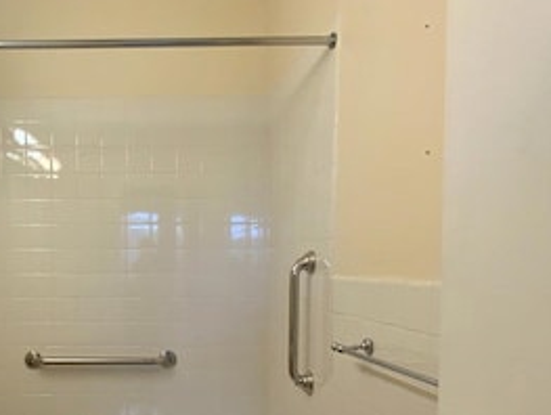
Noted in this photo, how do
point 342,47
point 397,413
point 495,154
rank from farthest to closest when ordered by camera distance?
point 342,47
point 397,413
point 495,154

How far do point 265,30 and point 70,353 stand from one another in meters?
1.70

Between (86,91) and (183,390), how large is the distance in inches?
56.6

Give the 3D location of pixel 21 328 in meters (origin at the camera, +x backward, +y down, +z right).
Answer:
(-2.11, 0.54, -1.15)

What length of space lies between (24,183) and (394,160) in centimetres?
160

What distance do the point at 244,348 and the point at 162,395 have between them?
0.43 m

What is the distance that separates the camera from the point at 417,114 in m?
1.31

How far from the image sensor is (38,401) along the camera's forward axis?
82.2 inches

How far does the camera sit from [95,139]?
7.57ft

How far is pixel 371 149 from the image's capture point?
4.97 feet

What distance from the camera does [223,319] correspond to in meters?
2.36

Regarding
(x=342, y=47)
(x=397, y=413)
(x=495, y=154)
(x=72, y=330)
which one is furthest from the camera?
(x=72, y=330)

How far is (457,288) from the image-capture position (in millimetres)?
758

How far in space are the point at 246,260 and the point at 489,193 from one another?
178 cm

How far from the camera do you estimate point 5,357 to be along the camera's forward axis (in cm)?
207

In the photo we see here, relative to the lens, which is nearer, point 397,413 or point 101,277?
point 397,413

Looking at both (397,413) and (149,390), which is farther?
(149,390)

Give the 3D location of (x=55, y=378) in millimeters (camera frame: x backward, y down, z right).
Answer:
(-2132, 779, -997)

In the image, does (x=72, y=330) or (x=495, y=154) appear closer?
(x=495, y=154)

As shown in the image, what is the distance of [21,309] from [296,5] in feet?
5.49

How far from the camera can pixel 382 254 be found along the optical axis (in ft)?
4.65

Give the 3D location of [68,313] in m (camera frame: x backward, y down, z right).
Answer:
(-2.18, 0.48, -0.94)

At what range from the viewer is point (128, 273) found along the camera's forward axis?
228 centimetres
